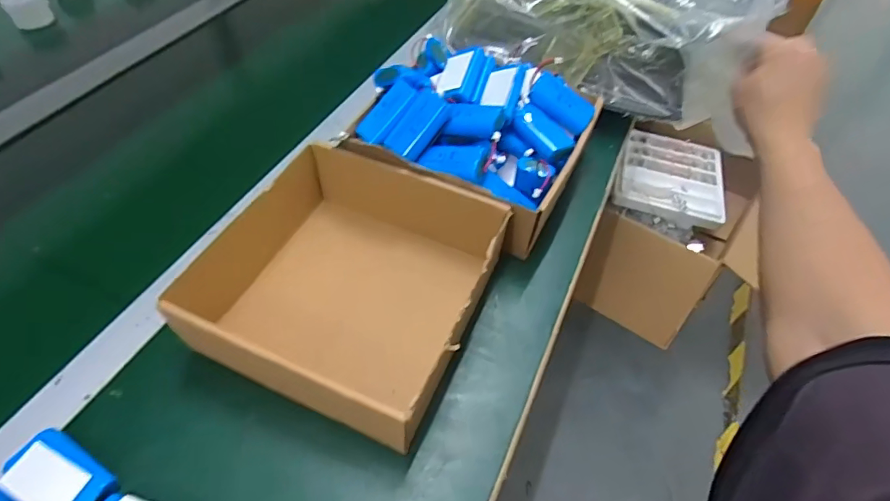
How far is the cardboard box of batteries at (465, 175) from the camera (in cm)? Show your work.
Endpoints: (377, 99), (552, 212)
Physical size ≈ 21.6 cm
Size in pixels = √((552 − 377)² + (212 − 99)²) = 208 px
Focal length ≈ 490 px
Distance from the camera = focal length × physical size ÷ size in pixels = 490 × 21.6 ÷ 208 = 50.9 cm
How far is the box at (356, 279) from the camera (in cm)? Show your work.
Endpoints: (174, 279), (429, 404)
Physical size ≈ 23.7 cm
Size in pixels = √((429 − 174)² + (404 − 279)²) = 284 px
Distance from the camera = focal length × physical size ÷ size in pixels = 490 × 23.7 ÷ 284 = 40.9 cm
